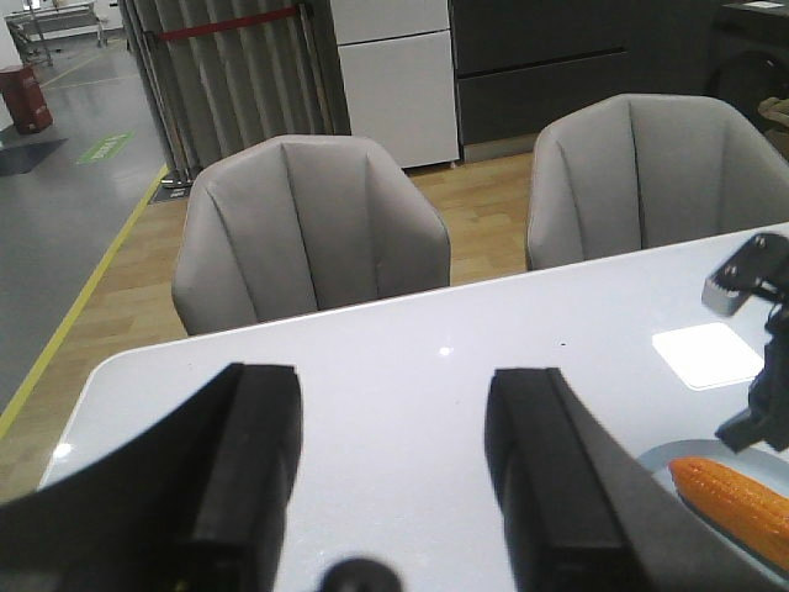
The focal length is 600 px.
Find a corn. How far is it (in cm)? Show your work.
Position in the image: (746, 508)
Endpoints: (721, 527), (753, 480)
Size in the image = sqrt((753 - 721)^2 + (527 - 480)^2) = 57 px
Real size ≈ 4.8 cm
Depth = focal length * real size / size in the image = 600 * 4.8 / 57 = 50.5 cm
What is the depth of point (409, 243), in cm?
111.5
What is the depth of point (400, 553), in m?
0.545
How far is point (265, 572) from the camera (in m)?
0.085
